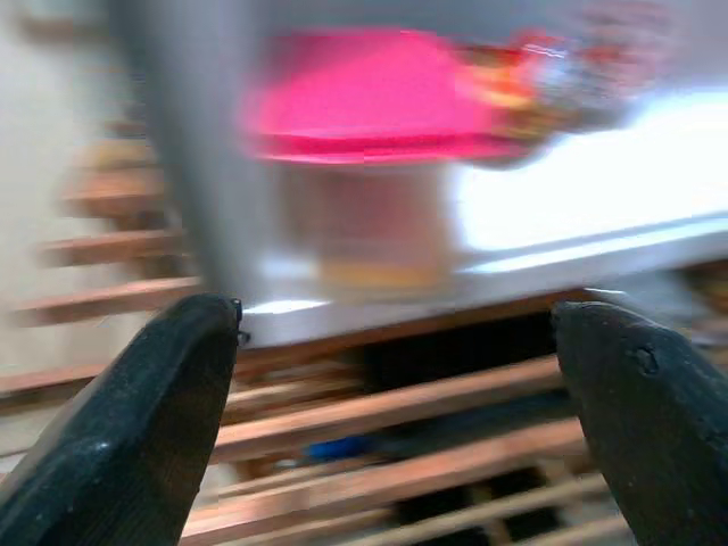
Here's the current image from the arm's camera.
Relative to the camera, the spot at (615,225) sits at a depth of 21.9 cm.
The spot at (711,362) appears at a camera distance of 6.7 cm.
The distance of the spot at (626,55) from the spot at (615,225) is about 10.5 cm.
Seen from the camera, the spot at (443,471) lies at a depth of 17.9 cm.
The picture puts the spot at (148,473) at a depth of 6.1 cm.
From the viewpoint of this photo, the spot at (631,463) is 7.3 cm away.
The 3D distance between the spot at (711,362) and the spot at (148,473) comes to 8.1 cm.
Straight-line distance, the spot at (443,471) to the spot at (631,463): 11.7 cm.
